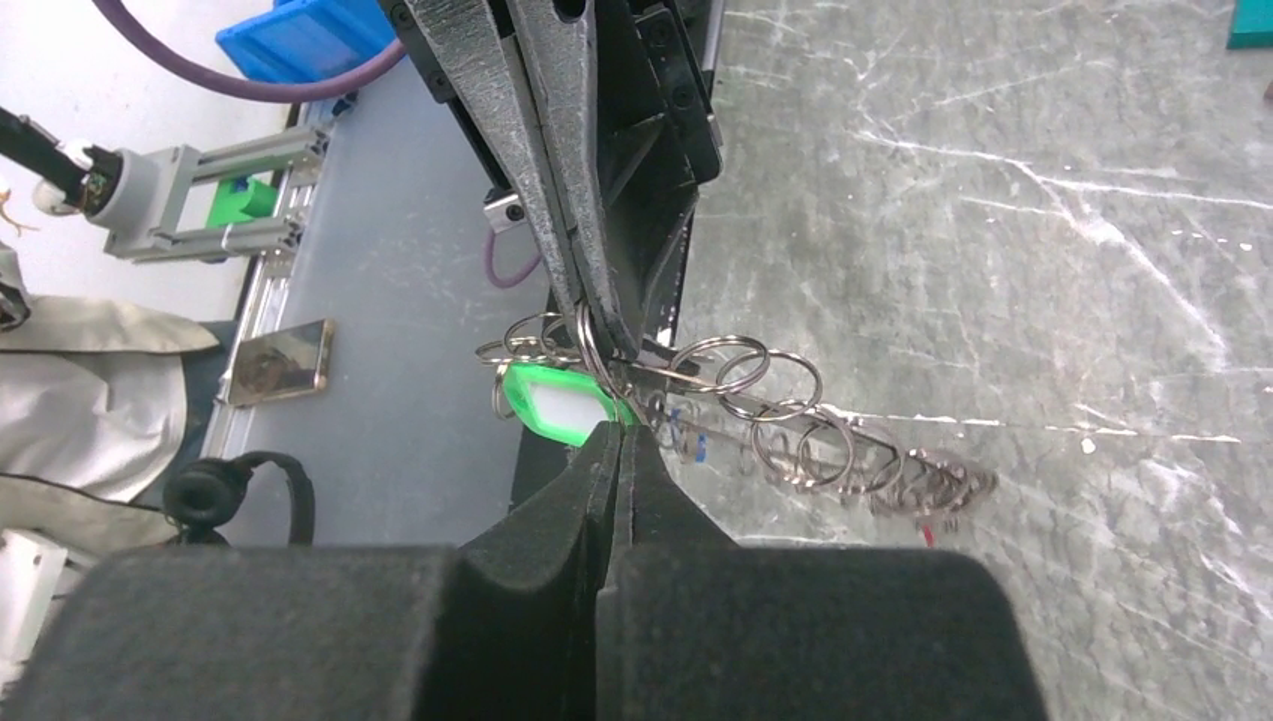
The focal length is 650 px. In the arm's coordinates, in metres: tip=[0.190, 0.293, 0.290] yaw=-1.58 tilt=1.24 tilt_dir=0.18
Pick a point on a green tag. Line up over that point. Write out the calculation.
Green tag: at (559, 401)
Where the gripper would land: (863, 523)
Offset right in the picture ≈ -0.021 m
Offset up in the picture ≈ 0.012 m
Picture right, in the arm's axes = (cos(yaw), sin(yaw)) = (cos(-1.58), sin(-1.58)) = (-0.009, -1.000)
Picture up, in the arm's axes = (-sin(yaw), cos(yaw)) = (1.000, -0.009)
Move = offset right * picture right + offset up * picture up = -0.021 * (-0.009, -1.000) + 0.012 * (1.000, -0.009) = (0.012, 0.021) m
New position = tip + move = (0.190, 0.293) + (0.012, 0.021) = (0.202, 0.314) m
Length of the move = sqrt(0.012^2 + 0.021^2) = 0.024 m
Lined up to begin with (within 0.02 m)? 0.024 >= 0.02, so no
